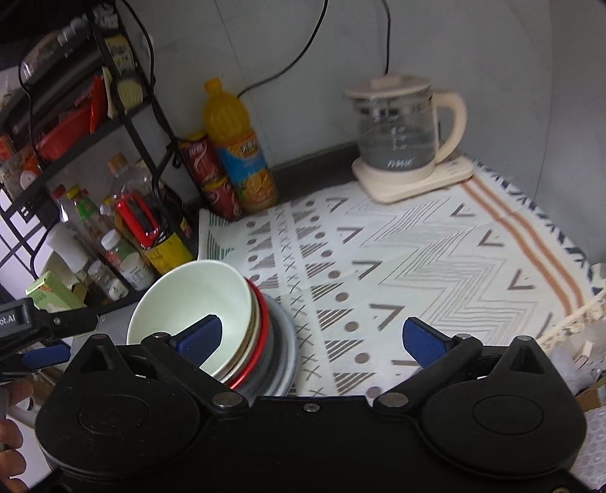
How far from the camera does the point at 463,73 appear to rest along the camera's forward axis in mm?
508

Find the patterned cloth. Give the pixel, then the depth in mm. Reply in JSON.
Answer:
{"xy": [417, 258], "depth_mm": 378}

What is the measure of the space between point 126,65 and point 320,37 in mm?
352

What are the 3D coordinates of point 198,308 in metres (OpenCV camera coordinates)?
(-0.130, 0.067, 0.302)

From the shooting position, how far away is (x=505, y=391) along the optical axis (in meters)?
0.05

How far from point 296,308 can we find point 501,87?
2.524ft

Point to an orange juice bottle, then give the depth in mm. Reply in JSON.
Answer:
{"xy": [239, 152], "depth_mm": 457}

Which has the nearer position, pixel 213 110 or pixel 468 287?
pixel 468 287

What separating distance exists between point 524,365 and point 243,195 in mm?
517

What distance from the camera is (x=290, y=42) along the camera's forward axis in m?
0.42

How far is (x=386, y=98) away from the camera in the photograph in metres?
0.36

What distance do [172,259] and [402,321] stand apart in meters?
0.36

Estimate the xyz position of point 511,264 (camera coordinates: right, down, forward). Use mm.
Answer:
(280, 20, 323)

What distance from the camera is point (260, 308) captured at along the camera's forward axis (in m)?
0.26

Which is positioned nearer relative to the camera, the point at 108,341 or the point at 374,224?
the point at 108,341

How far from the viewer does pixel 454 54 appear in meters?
0.47

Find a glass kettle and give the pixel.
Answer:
(405, 133)

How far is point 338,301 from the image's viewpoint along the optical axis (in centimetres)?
36.1

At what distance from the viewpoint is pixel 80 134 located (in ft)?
0.94

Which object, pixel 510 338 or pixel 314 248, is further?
pixel 314 248
